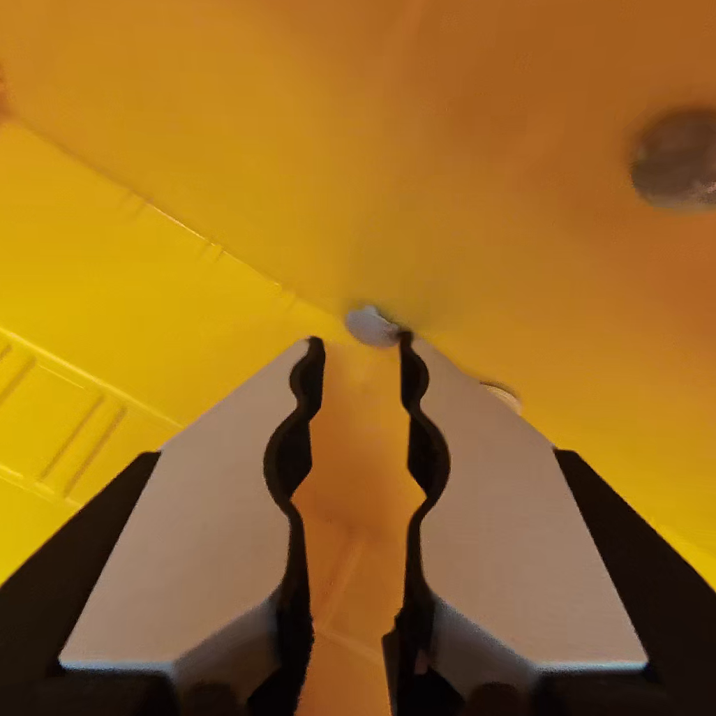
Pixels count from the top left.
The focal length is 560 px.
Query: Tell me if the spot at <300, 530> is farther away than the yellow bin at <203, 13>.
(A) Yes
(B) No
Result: (B)
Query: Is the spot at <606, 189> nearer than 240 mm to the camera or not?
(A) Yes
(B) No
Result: (A)
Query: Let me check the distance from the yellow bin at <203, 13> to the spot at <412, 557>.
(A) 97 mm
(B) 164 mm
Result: (A)
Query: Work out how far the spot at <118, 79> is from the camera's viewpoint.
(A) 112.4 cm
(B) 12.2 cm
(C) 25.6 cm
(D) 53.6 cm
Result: (B)
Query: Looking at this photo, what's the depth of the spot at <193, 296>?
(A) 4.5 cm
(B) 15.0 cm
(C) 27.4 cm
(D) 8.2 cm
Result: (B)
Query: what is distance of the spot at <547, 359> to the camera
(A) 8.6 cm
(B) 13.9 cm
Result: (B)
